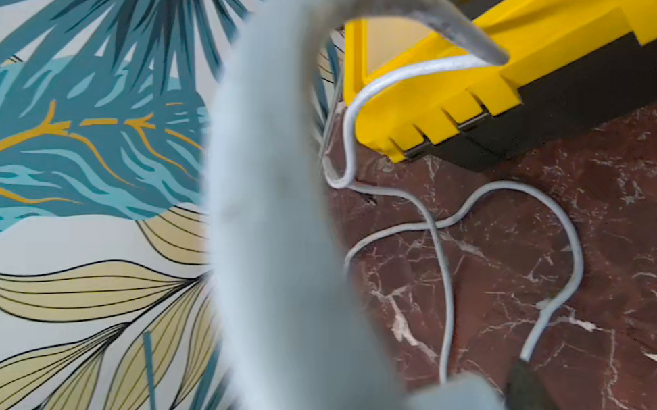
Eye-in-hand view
Q: which one is more distant the surface at <491, 322> or the surface at <78, 242>
A: The surface at <78, 242>.
Q: At what distance from the camera does the surface at <505, 211> appear?
A: 16.7 in.
Q: Is the surface at <378, 146> at less than 8 in from the camera?
A: No.
Q: Which is the more faraway one, the surface at <610, 286> or the surface at <384, 180>?
A: The surface at <384, 180>.
